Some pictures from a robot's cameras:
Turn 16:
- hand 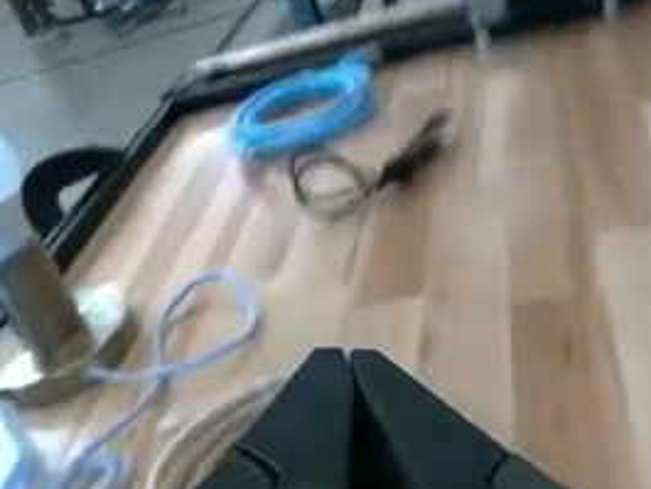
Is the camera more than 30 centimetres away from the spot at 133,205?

yes

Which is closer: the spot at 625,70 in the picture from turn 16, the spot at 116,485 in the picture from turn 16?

spot at 116,485 in the picture from turn 16

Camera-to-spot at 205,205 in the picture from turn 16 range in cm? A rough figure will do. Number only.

62

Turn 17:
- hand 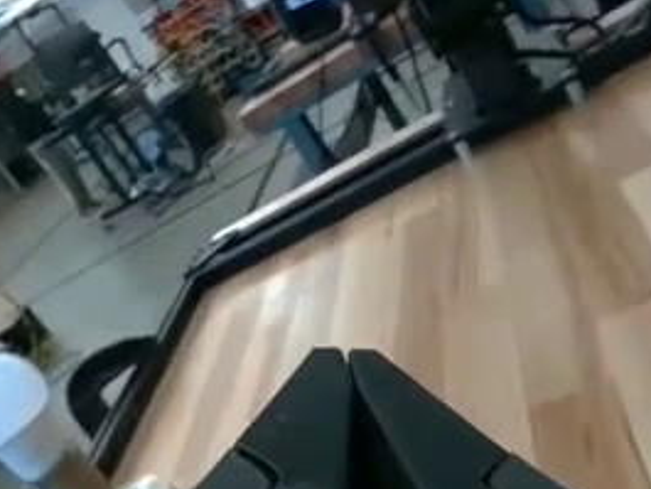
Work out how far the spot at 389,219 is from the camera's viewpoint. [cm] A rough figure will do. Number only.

73

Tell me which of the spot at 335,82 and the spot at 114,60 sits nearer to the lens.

spot at 335,82

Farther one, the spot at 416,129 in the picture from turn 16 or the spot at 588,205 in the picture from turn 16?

spot at 416,129 in the picture from turn 16

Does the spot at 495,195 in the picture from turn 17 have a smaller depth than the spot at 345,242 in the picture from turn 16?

no

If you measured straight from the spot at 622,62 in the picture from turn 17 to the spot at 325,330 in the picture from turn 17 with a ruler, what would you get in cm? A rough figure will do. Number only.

36

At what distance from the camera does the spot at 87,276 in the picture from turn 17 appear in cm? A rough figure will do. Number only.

542

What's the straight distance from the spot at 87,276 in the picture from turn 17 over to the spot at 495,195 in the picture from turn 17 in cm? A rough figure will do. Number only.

511

